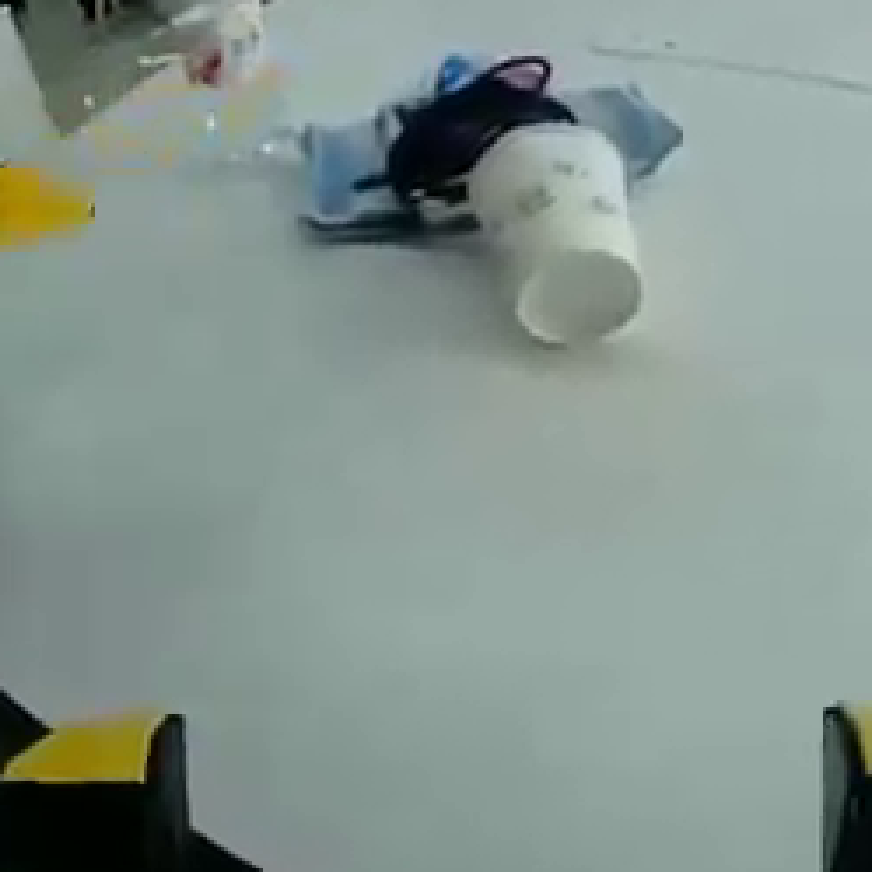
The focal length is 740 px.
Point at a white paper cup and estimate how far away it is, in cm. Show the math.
Pixel: (544, 183)
Edge pixels: (490, 244), (632, 224)
Size in pixels = sqrt((632 - 490)**2 + (244 - 224)**2) = 143 px
Actual size ~ 5.9 cm
Distance = focal length * actual size / size in pixels = 740 * 5.9 / 143 = 30.5 cm
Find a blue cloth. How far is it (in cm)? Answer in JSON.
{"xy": [341, 155], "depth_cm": 41.6}
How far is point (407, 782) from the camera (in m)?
0.196
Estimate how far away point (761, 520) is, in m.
0.242
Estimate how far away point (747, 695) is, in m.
0.202
